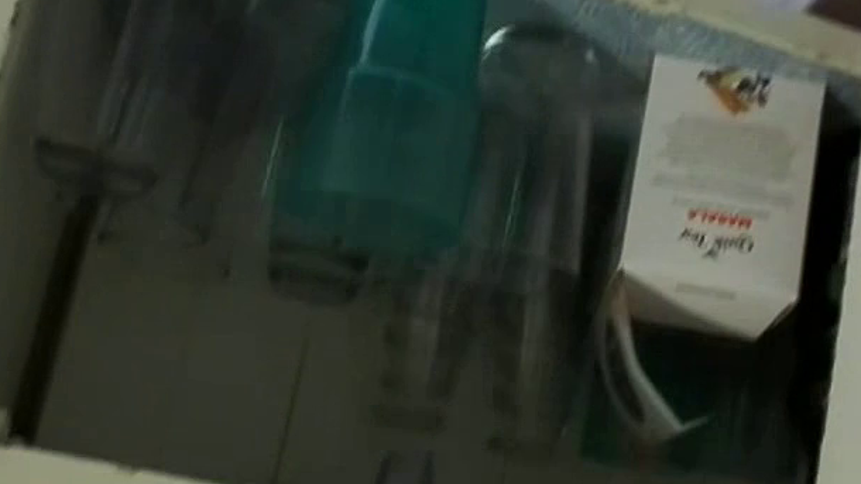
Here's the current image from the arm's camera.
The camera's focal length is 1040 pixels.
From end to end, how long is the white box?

About 14.3 cm, I think.

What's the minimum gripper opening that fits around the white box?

Roughly 9.6 cm.

